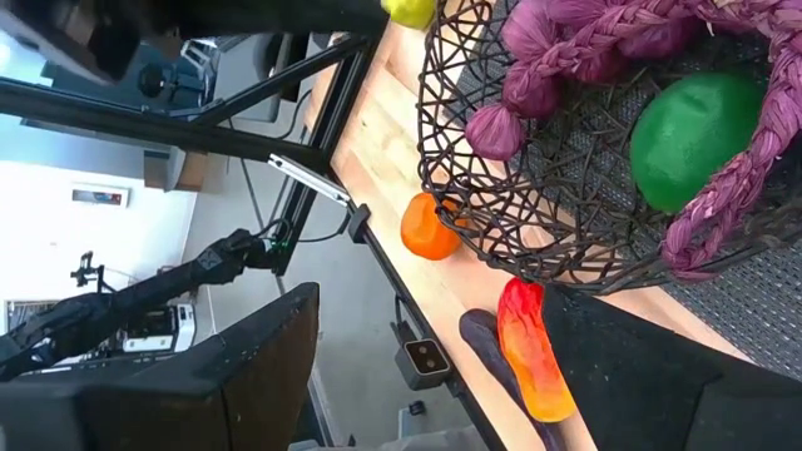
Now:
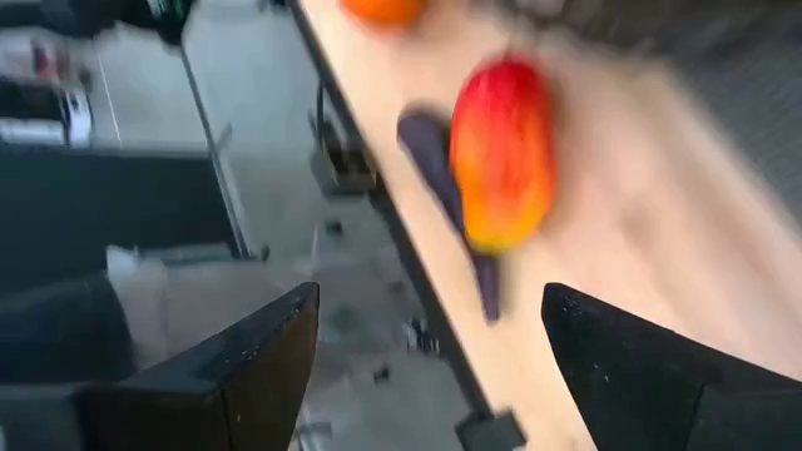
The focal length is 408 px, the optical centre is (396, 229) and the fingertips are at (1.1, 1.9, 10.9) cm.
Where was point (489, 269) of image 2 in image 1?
[553, 438]
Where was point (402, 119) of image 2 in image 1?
[462, 321]
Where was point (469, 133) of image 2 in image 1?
[511, 331]
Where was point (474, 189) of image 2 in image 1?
[525, 372]
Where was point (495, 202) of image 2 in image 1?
[542, 381]
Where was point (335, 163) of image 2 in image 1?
[416, 359]
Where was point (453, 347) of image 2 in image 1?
out of view
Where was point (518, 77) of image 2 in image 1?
[535, 290]
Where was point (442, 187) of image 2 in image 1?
[502, 371]
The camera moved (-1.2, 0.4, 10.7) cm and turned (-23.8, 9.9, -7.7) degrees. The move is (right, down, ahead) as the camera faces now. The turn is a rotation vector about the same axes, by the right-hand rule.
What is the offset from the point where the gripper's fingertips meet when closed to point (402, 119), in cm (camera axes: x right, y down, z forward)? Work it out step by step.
Same point in image 1: (462, 321)
Lens distortion: small
With the camera's turn undone = (462, 321) rotated by (23.8, -9.9, 7.7) degrees = (389, 152)
Disparity in y = 152 - 119 = 33 px
Pixels from centre = 152 - 229 = -77 px
Depth = (focal length * move down - pixels from centre * move ahead) / disparity = (408 * 0.4 - (-77) * 10.7) / 33 = (163.2 - (-823.9)) / 33 = 987.1 / 33 = 29.9 cm
Right of the camera = (x - centre x) * depth / focal length = (402 - 396) * 29.9 / 408 = 0.4 cm
Down from the camera = (y - centre y) * depth / focal length = (119 - 229) * 29.9 / 408 = -8.1 cm
From the fingertips = (right, down, depth) - fingertips = (0.4, -8.1, 29.9) - (1.1, 1.9, 10.9) = (-0.7, -10.0, 19.0) cm
If I closed now, would that point be between the fingertips? no
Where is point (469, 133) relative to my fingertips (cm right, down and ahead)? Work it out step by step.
Same point in image 1: (511, 331)
Lens distortion: small
With the camera's turn undone = (511, 331) rotated by (23.8, -9.9, 7.7) degrees = (433, 168)
Disparity in x = 433 - 469 = -36 px
Pixels from centre = 433 - 396 = 37 px
Depth = (focal length * move right - pixels from centre * move ahead) / disparity = (408 * (-1.2) - 37 * 10.7) / (-36) = (-489.6 - 395.9) / (-36) = -885.5 / (-36) = 24.6 cm
Right of the camera = (x - centre x) * depth / focal length = (469 - 396) * 24.6 / 408 = 4.4 cm
Down from the camera = (y - centre y) * depth / focal length = (133 - 229) * 24.6 / 408 = -5.8 cm
From the fingertips = (right, down, depth) - fingertips = (4.4, -5.8, 24.6) - (1.1, 1.9, 10.9) = (3.3, -7.7, 13.7) cm
If I closed now, would that point be between the fingertips? no
